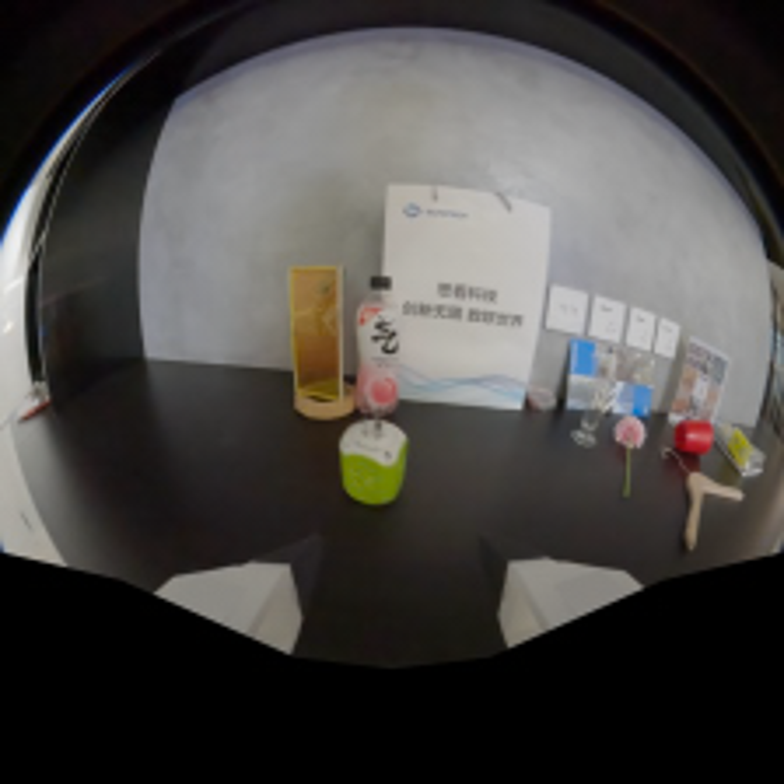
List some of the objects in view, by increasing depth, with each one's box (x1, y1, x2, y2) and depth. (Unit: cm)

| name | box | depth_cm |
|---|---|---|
| green and white container | [340, 420, 410, 504] | 26.6 |
| pink flower | [616, 416, 648, 497] | 39.8 |
| white paper bag | [385, 186, 550, 410] | 41.9 |
| white wall switch | [626, 308, 654, 350] | 47.7 |
| white wall switch | [588, 298, 626, 343] | 48.7 |
| clear wine glass | [570, 346, 616, 448] | 49.1 |
| white wall switch | [546, 287, 588, 336] | 49.7 |
| blue and white box | [567, 340, 654, 416] | 50.7 |

